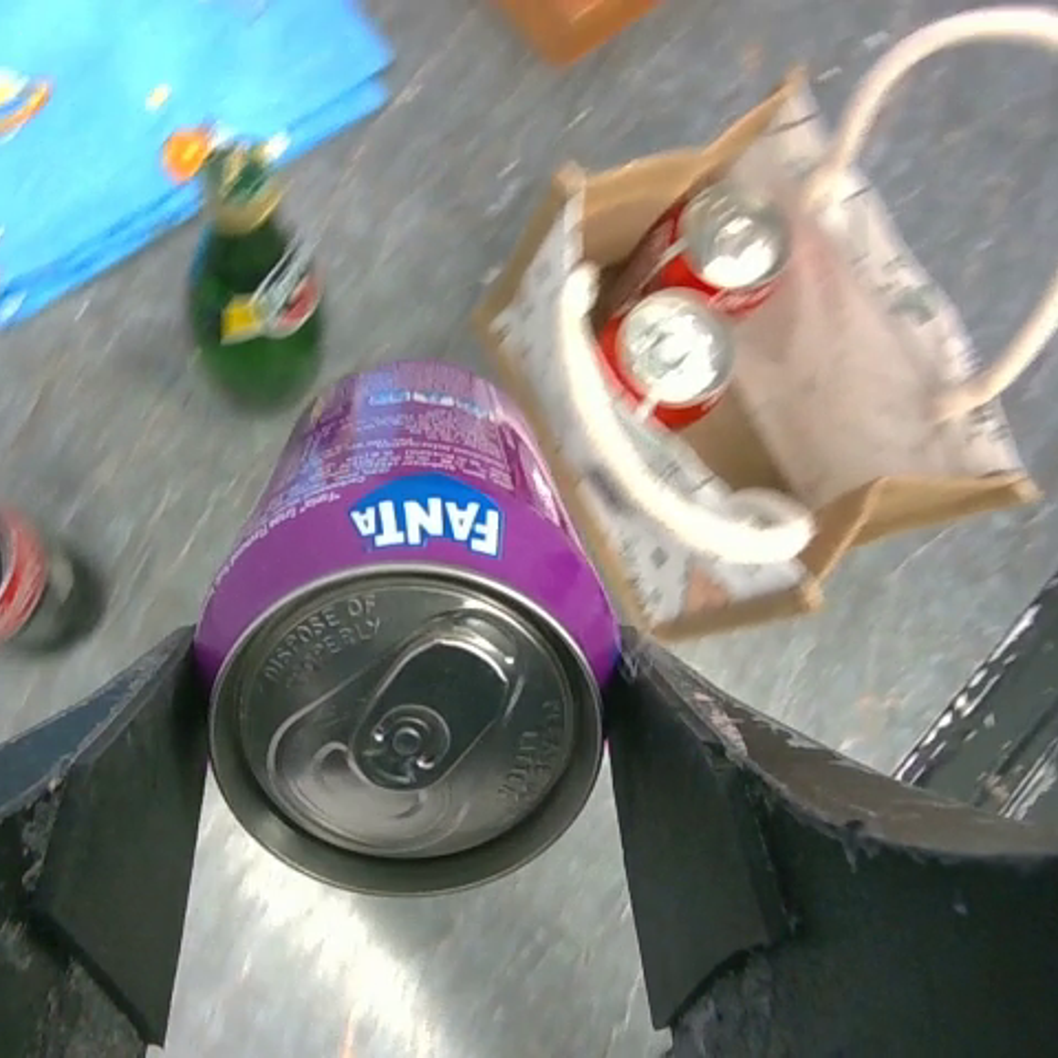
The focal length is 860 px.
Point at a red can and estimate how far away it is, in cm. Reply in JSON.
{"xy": [666, 351], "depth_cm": 39.2}
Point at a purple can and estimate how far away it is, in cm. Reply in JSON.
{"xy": [406, 640], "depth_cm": 11.2}
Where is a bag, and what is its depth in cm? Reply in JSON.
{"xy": [858, 428], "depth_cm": 44.1}
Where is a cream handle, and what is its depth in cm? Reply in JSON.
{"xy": [754, 538], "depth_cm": 27.0}
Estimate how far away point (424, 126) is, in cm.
52.9
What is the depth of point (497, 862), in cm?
12.7
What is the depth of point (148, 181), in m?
0.489
